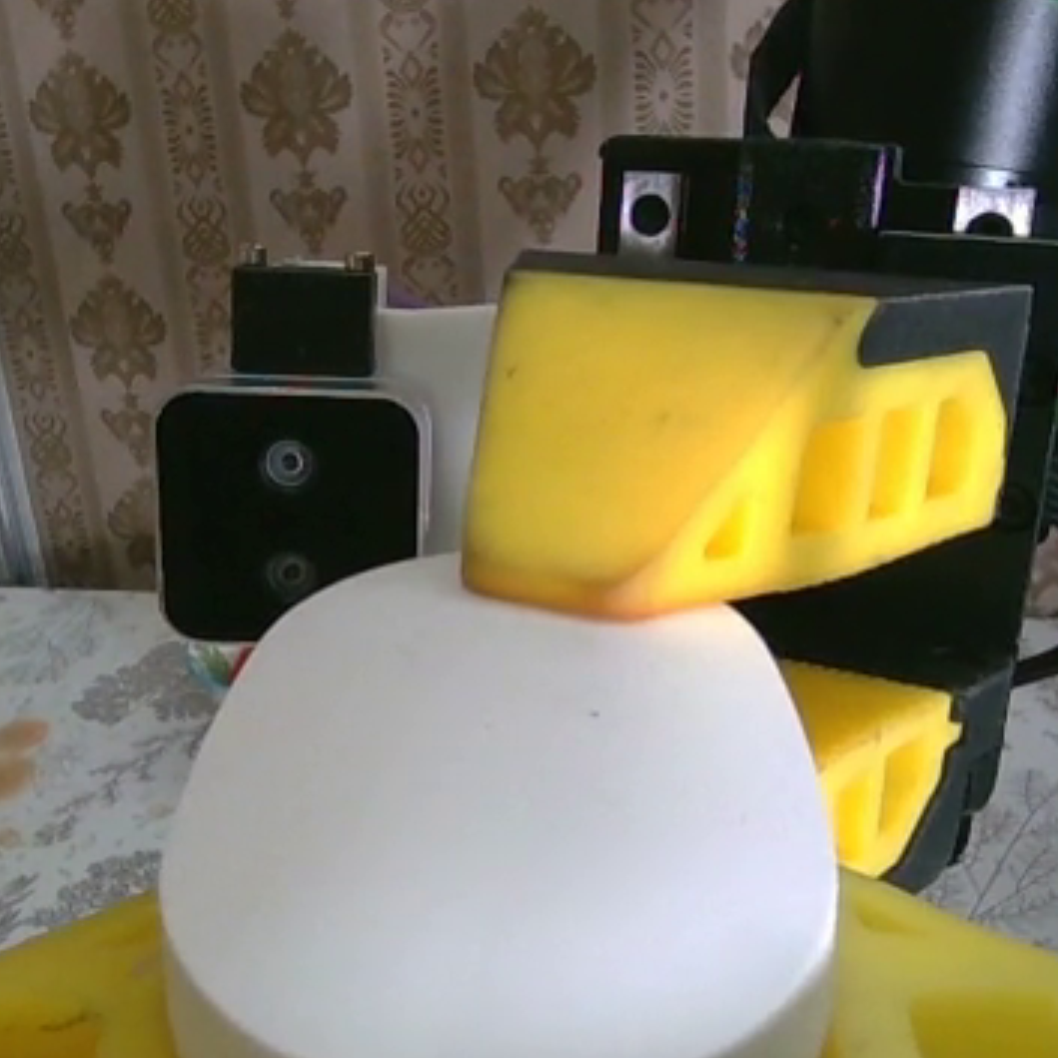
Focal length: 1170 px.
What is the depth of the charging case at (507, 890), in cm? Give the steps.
True size ≈ 3.7 cm
Edges: (160, 890), (834, 890)
Size in the image = 834 − 160 = 674 px
Depth = focal length × true size / size in the image = 1170 × 3.7 / 674 = 6.4 cm
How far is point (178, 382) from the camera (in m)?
0.759
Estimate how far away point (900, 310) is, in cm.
10.1
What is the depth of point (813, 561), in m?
0.103
